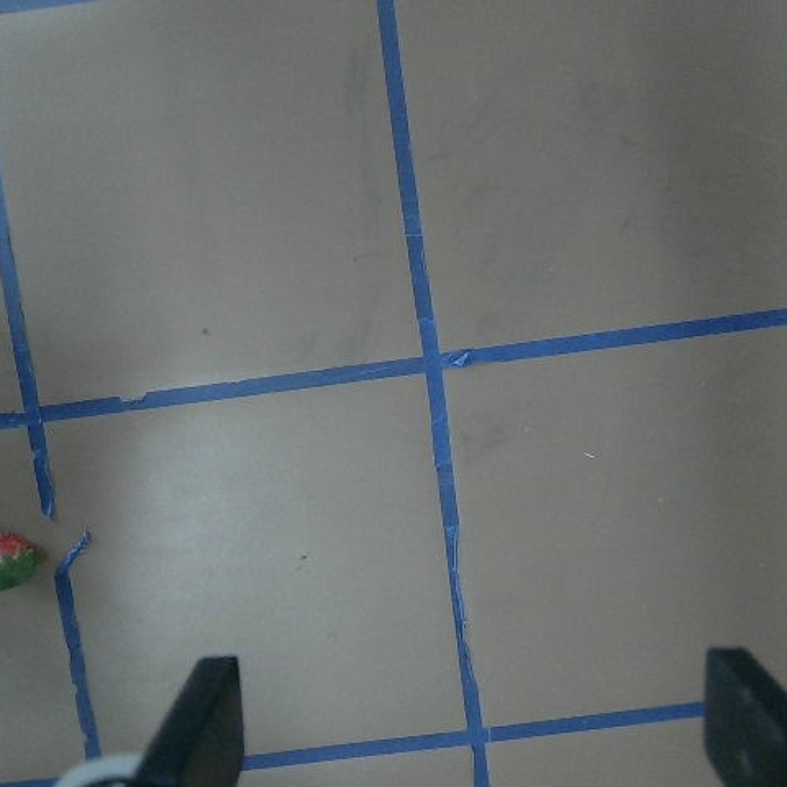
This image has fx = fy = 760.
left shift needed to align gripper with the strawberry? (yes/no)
Yes.
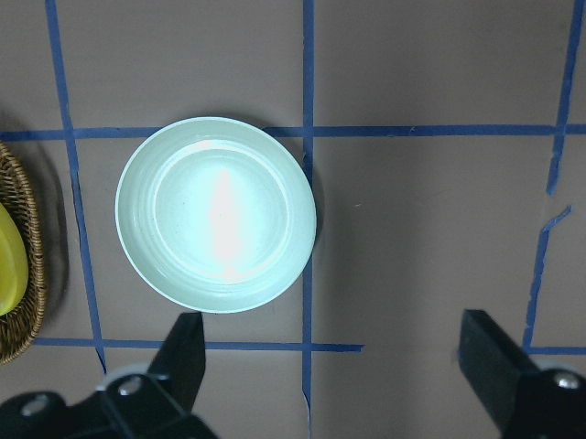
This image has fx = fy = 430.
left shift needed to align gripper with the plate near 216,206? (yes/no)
Yes.
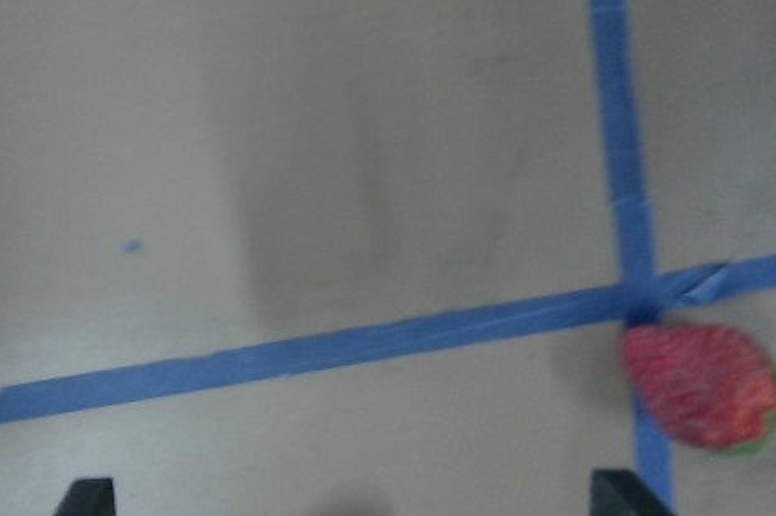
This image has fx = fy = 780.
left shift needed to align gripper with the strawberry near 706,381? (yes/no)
No.
